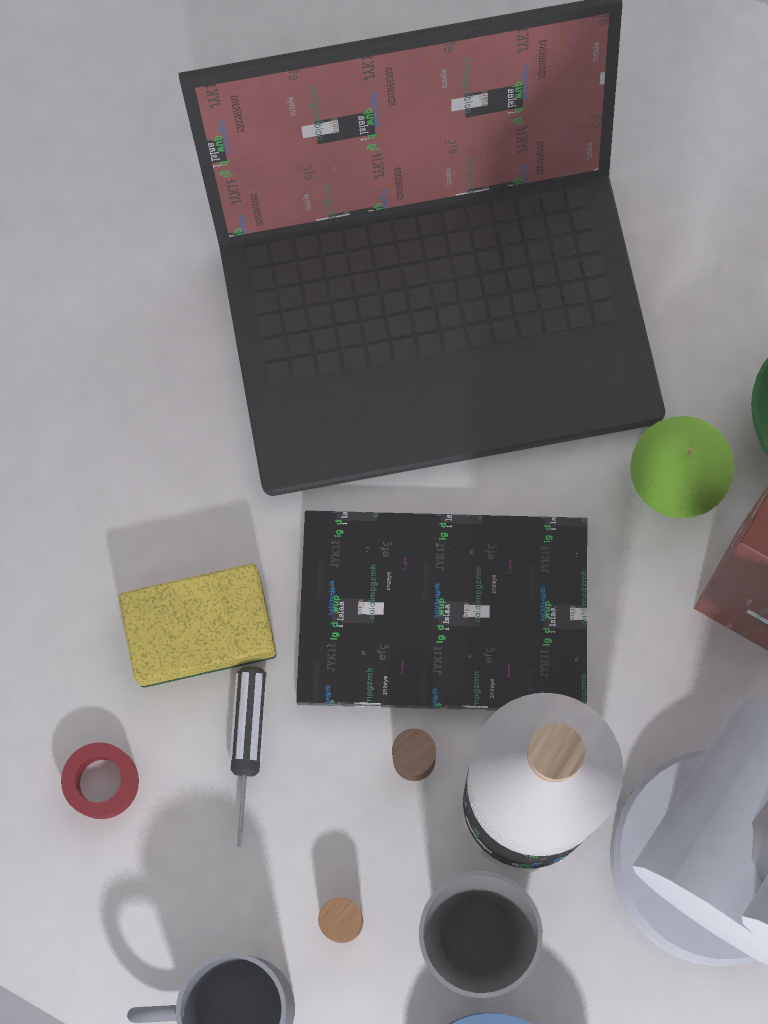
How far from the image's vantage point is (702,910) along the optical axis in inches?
40.57

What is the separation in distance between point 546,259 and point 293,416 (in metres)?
0.23

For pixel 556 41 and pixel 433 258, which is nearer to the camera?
pixel 556 41

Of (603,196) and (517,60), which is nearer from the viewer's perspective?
(517,60)

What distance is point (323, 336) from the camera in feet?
4.38

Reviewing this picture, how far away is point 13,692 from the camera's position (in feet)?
4.21

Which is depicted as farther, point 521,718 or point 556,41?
point 556,41

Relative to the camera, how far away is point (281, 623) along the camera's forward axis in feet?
4.24

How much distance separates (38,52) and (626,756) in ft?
2.33

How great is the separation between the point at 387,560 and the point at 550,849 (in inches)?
12.14

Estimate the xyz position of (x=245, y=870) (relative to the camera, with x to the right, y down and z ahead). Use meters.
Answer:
(-0.096, 0.250, 1.248)

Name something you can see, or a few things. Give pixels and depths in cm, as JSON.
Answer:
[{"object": "sponge", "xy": [197, 625], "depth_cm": 126.3}, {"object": "laptop", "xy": [425, 245], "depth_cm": 135.3}]

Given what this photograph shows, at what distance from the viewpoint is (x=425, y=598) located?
50.50 inches

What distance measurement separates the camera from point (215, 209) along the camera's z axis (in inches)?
51.93

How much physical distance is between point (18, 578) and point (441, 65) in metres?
0.47

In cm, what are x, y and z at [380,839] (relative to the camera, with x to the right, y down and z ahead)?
(-0.2, 22.9, 125.2)

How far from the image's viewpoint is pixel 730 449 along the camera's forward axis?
4.166 ft

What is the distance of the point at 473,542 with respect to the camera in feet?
4.24
